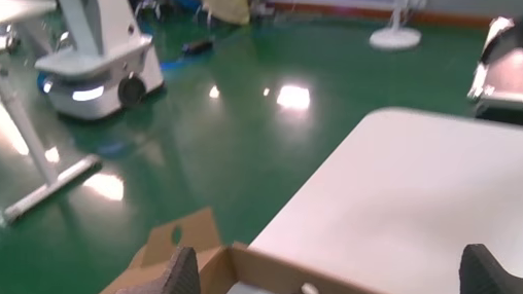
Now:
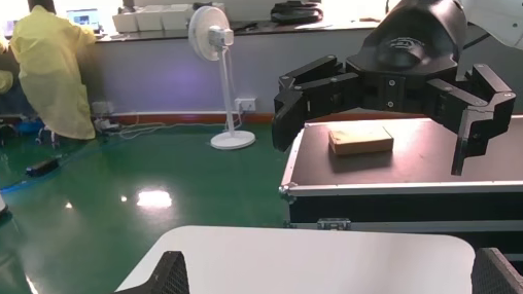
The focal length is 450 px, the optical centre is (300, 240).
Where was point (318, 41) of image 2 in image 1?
out of view
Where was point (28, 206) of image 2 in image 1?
[181, 84]
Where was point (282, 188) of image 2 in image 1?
[472, 93]
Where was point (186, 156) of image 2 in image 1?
[340, 52]
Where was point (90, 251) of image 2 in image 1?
[237, 137]
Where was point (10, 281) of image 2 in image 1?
[160, 155]
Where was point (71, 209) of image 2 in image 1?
[218, 94]
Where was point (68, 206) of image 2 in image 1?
[214, 90]
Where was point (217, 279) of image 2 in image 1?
[443, 177]
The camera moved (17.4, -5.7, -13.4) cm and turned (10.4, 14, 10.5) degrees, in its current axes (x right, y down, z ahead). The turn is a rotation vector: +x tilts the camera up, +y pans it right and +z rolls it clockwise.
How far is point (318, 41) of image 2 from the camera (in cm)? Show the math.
Same point in image 1: out of view, so can't triangulate
Depth: about 359.2 cm
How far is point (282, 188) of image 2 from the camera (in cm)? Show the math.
Same point in image 1: (472, 93)
Lens distortion: small
With the camera's turn undone = (472, 93) rotated by (-10.4, -14, -10.5) degrees = (331, 168)
Disparity in x = 331 - 282 = 49 px
Pixels from centre = 331 - 300 = 31 px
Depth = (focal length * move right - pixels from centre * move ahead) / disparity = (450 * 17.4 - 31 * (-13.4)) / 49 = (7830 - (-415.4)) / 49 = 8245.4 / 49 = 168.3 cm
